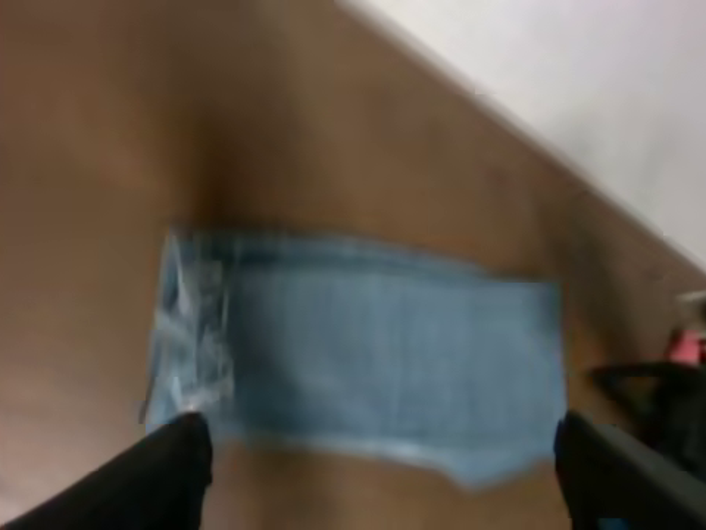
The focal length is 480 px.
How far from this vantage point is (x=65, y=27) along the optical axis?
0.45m

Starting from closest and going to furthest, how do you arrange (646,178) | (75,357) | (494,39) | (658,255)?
(75,357) → (494,39) → (646,178) → (658,255)

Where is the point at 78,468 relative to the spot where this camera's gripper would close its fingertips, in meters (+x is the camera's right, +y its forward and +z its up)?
(-0.218, 0.288, -0.125)

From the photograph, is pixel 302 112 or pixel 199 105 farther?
pixel 302 112

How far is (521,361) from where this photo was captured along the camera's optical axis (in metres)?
0.59

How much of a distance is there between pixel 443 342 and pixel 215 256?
0.27 metres

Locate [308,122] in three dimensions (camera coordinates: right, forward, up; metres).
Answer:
(-0.049, 0.534, 0.157)

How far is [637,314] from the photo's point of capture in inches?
27.98

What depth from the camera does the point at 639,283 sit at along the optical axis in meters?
0.73

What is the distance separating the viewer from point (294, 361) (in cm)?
47.2

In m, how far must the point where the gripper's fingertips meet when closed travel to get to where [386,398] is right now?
0.42

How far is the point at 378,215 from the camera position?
548 millimetres

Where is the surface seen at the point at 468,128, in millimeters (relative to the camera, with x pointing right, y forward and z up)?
(156, 636, 184)

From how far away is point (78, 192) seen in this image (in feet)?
1.39

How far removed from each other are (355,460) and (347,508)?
1.76 inches

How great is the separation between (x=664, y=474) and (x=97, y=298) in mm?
433

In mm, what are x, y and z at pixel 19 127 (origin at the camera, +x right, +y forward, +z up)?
(-278, 415, 115)

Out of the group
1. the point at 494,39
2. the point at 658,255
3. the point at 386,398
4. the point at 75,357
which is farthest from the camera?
the point at 658,255

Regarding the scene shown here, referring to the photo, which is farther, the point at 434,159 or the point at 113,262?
the point at 434,159

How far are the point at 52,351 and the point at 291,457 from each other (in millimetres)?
221

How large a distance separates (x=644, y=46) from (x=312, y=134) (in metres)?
0.38

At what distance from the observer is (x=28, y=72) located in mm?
427

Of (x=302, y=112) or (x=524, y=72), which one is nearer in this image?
(x=302, y=112)

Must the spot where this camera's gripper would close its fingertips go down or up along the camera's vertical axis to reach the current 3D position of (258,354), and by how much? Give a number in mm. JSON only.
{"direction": "down", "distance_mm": 50}

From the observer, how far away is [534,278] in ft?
2.07

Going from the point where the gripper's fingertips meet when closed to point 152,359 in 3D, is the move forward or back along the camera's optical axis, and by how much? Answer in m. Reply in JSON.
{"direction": "forward", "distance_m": 0.325}

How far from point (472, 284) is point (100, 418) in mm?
411
